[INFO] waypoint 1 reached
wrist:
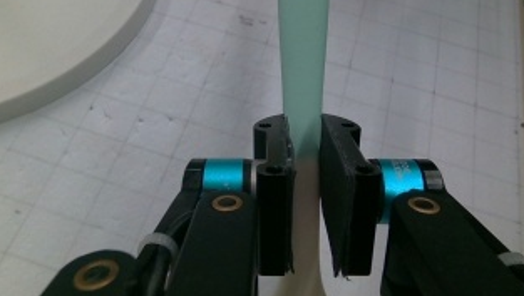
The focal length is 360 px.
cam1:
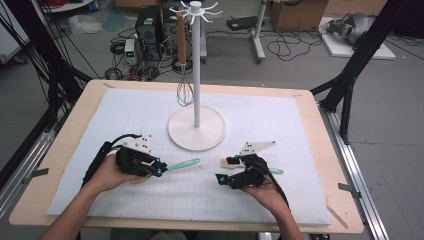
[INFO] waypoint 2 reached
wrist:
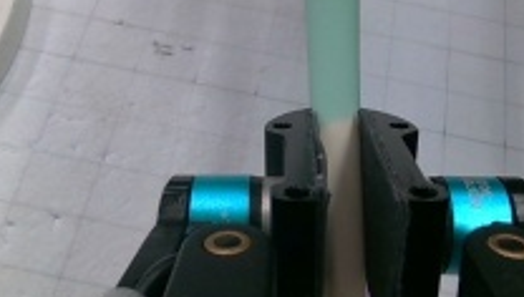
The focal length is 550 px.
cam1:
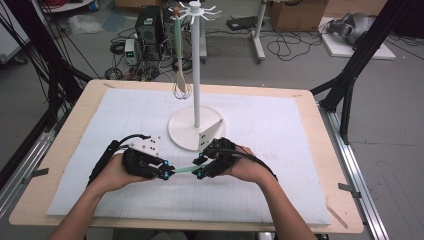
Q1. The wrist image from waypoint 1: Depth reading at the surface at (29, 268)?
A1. 14.8 centimeters

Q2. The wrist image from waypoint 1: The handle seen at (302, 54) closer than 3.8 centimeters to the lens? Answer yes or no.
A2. No

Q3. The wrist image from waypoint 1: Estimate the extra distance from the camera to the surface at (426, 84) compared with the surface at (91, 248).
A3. 4.4 centimeters

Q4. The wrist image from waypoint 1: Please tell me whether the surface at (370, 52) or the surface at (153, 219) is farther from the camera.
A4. The surface at (370, 52)

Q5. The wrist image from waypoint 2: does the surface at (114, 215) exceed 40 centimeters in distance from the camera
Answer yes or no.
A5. No

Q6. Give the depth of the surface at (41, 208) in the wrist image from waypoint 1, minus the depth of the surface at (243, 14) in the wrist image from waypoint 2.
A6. -6.3 centimeters

